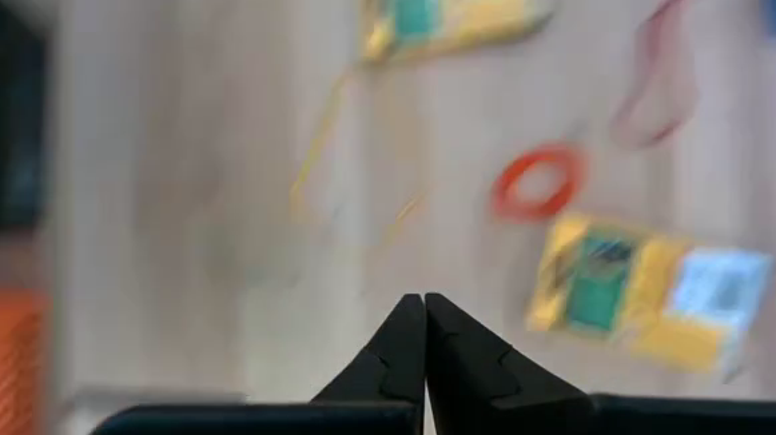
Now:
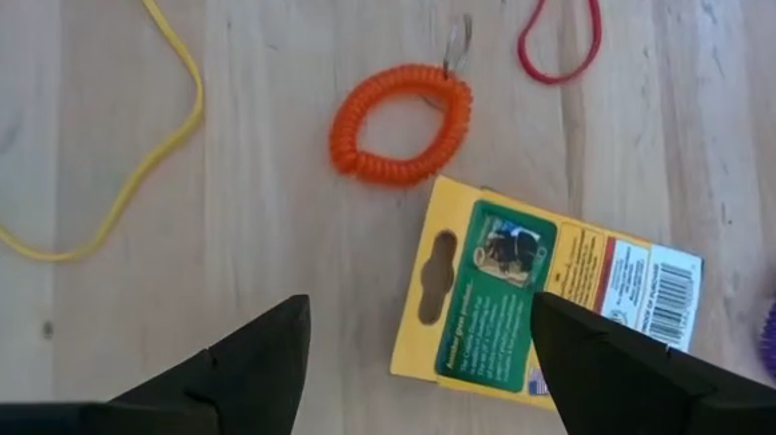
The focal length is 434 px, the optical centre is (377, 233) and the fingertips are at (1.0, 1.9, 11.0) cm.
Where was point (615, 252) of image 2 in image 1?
[684, 261]
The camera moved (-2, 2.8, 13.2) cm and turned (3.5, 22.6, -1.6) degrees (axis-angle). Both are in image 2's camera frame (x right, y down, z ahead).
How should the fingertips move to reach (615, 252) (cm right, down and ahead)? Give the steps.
In image 1: (684, 261)
Lens distortion: small
Corrected for the turn = (684, 261) rotated by (-3.5, -22.6, 1.6) degrees = (475, 286)
Disparity in x = 475 - 615 = -140 px
Pixels from centre = 475 - 377 = 98 px
Depth = (focal length × move right - pixels from centre × move ahead) / disparity = (434 × (-2) - 98 × 13.2) / (-140) = (-868 - 1293.6) / (-140) = -2161.6 / (-140) = 15.4 cm
Right of the camera = (x - centre x) × depth / focal length = (615 - 377) × 15.4 / 434 = 8.4 cm
Down from the camera = (y - centre y) × depth / focal length = (252 - 233) × 15.4 / 434 = 0.7 cm
From the fingertips = (right, down, depth) - fingertips = (8.4, 0.7, 15.4) - (1.0, 1.9, 11.0) = (7.4, -1.2, 4.4) cm
Would the fingertips close on that exact spot? no
